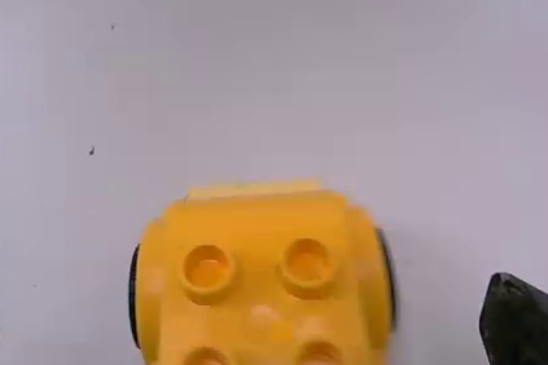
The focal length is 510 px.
Operator: Please report the distance between the lens and the yellow car located at [263, 329]. Roughly is fine. Don't use digits.
Robot: eight centimetres
